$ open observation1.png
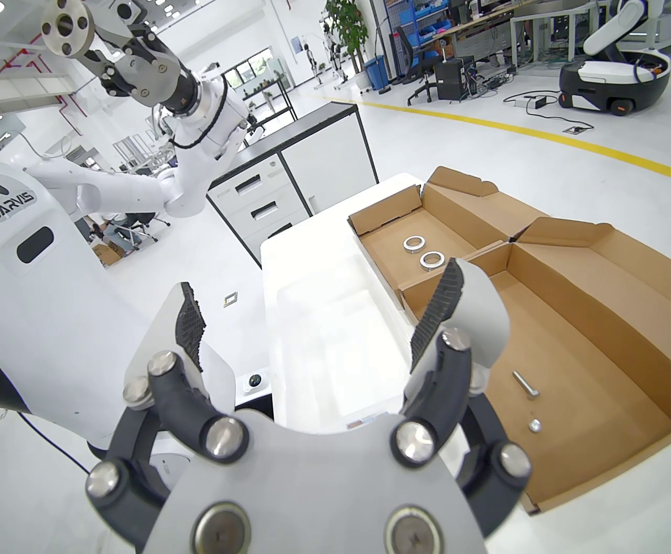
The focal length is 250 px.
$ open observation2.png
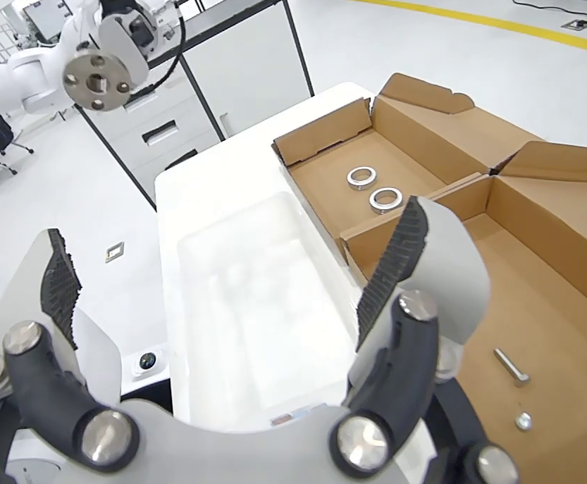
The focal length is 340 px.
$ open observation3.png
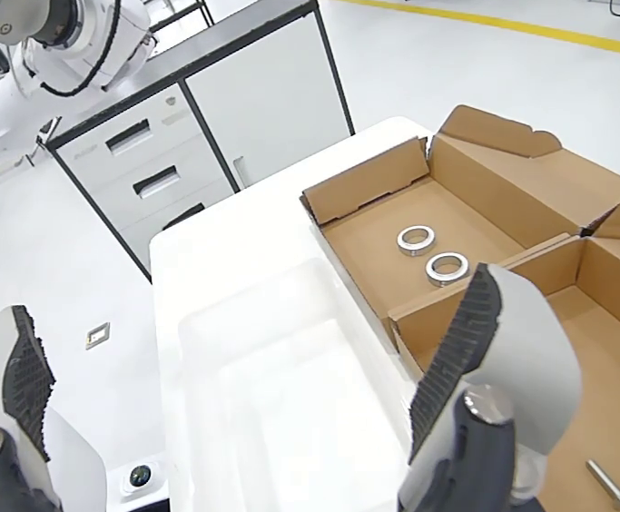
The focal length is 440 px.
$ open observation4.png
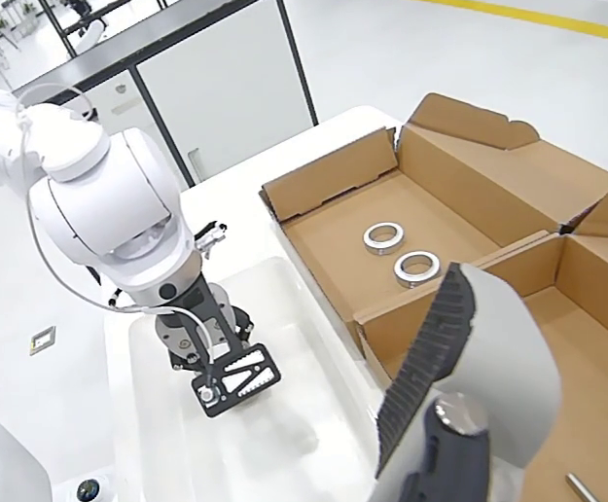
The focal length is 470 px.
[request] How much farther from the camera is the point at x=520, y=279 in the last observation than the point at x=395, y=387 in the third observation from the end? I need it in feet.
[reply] 1.4 feet.
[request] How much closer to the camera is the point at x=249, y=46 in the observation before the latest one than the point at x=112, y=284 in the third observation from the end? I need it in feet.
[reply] 2.0 feet.
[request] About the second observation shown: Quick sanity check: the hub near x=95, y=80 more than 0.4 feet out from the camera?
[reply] Yep.
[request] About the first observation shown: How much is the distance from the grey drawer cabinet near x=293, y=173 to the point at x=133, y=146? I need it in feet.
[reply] ~20.1 feet.
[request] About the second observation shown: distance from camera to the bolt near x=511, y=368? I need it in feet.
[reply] ~1.2 feet.
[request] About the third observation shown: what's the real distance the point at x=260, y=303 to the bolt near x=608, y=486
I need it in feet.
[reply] ~1.5 feet.
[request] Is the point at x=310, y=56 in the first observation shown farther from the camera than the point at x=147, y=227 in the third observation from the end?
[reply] Yep.
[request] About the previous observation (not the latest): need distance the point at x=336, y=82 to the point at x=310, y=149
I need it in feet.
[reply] ~0.6 feet.
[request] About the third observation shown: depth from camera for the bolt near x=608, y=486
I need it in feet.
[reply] ~1.1 feet.
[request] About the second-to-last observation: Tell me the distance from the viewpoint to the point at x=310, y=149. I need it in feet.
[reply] ~4.0 feet.
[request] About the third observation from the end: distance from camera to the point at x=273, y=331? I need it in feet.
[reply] ~1.6 feet.
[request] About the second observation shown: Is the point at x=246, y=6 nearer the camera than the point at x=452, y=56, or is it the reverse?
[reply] The point at x=246, y=6.
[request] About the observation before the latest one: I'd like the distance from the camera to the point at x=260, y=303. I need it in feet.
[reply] ~2.1 feet.
